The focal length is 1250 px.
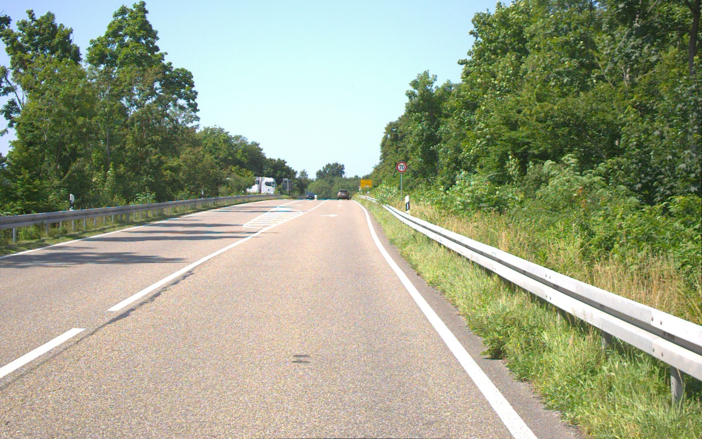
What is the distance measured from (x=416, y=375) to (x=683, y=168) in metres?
21.7

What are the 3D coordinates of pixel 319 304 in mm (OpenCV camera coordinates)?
(-384, 1165, 16470)

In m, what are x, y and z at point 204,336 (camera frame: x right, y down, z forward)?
(-1.47, 1.23, 12.83)

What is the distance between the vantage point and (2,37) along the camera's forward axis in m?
48.8

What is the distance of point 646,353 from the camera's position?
996cm

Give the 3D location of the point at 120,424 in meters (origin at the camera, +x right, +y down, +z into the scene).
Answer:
(-1.48, 1.35, 8.16)

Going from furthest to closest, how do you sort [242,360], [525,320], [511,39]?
1. [511,39]
2. [525,320]
3. [242,360]

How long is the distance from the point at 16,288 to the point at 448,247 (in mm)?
10060

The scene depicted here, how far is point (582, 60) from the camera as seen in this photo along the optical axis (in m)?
50.3

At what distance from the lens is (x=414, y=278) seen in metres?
20.9

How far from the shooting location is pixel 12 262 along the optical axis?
2427cm

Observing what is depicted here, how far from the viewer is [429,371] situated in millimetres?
10553

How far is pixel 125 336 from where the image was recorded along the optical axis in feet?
41.8

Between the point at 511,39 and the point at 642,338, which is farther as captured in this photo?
the point at 511,39

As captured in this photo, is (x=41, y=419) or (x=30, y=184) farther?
(x=30, y=184)

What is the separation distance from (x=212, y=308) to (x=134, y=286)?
11.7ft

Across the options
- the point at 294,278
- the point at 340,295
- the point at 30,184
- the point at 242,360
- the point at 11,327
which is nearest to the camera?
the point at 242,360

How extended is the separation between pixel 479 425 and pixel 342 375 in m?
2.40

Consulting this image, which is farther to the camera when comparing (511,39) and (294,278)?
(511,39)

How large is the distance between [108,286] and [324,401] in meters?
10.5

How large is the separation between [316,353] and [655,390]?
4.30m

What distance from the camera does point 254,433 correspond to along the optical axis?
7.91 meters

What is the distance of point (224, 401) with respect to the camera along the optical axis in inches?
354
